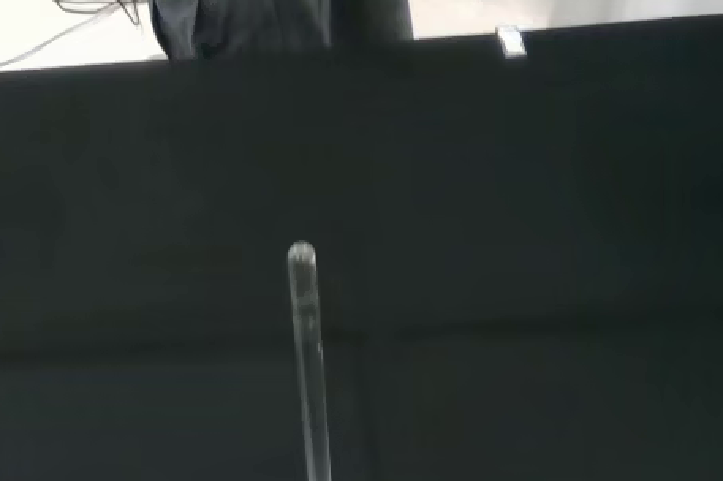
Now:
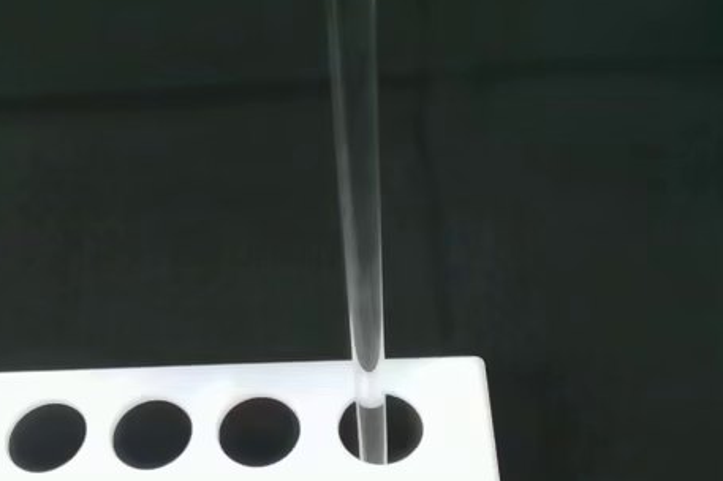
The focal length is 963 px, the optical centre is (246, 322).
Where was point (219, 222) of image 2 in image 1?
[211, 441]
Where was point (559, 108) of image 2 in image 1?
[464, 352]
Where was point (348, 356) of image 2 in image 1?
out of view
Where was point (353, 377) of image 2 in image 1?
out of view
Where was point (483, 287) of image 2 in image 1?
out of view
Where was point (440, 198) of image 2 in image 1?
[378, 422]
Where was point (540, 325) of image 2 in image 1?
out of view
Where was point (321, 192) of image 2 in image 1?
[289, 417]
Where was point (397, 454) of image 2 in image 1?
out of view
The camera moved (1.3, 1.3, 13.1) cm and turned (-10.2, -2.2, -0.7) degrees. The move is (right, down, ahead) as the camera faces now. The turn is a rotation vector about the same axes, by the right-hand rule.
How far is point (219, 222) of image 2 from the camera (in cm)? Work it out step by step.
Same point in image 1: (211, 441)
Lens distortion: small
With the camera's turn undone = (211, 441) rotated by (10.2, 2.2, 0.7) degrees = (248, 269)
Disparity in y = 269 − 222 = 47 px
Pixels from centre = 269 − 322 = -53 px
Depth = (focal length × move down − pixels from centre × move ahead) / disparity = (963 × 1.3 − (-53) × 13.1) / 47 = (1251.9 − (-694.3)) / 47 = 1946.2 / 47 = 41.4 cm
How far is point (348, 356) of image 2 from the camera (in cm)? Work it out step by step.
Same point in image 1: out of view, so can't triangulate
Estimated depth ≈ 36.9 cm
